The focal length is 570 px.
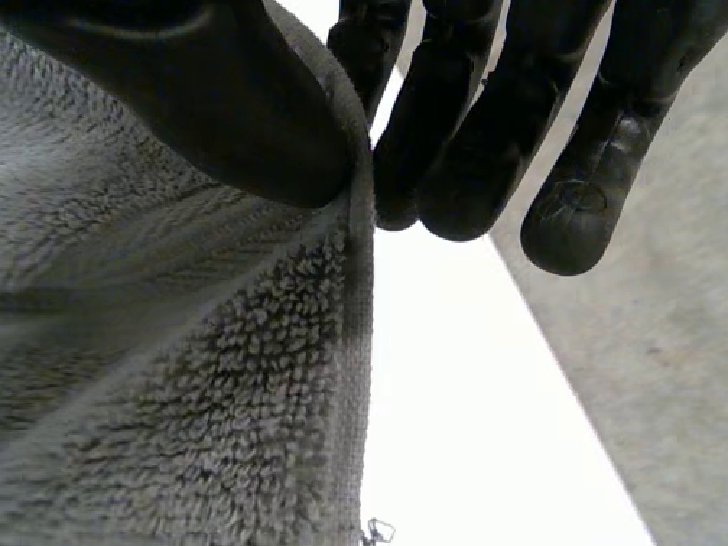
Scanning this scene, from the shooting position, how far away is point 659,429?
0.628 metres

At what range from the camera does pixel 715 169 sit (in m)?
0.570

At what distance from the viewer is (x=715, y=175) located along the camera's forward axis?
0.570 meters

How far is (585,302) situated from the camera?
661mm

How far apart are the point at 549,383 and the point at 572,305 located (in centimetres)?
10.0

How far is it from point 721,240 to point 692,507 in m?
0.300

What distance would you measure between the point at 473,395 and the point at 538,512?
0.401 ft

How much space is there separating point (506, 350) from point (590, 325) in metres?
0.126

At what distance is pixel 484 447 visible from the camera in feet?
1.676

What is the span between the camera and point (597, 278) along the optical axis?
2.135 ft

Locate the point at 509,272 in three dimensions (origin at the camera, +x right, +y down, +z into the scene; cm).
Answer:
(17.6, -0.1, 68.6)

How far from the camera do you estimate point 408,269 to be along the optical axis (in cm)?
56.1

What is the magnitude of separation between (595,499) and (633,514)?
7.9 centimetres

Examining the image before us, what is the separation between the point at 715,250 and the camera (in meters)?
0.578

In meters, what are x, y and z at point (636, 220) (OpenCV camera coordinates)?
(0.303, -0.059, 0.620)

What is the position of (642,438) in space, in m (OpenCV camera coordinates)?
(0.321, 0.191, 0.641)

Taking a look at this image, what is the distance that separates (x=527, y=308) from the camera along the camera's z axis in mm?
702

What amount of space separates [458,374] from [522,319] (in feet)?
0.526
